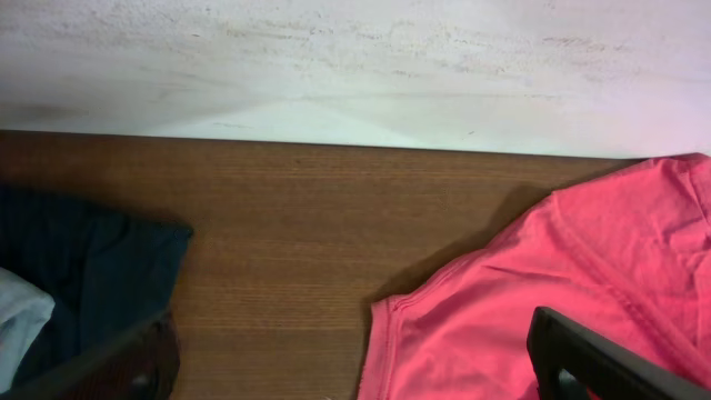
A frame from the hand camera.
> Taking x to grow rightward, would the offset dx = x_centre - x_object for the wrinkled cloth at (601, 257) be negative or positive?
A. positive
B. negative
B.
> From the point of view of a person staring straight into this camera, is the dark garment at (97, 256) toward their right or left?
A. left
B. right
B.
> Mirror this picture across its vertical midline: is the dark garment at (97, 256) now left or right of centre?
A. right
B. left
A.
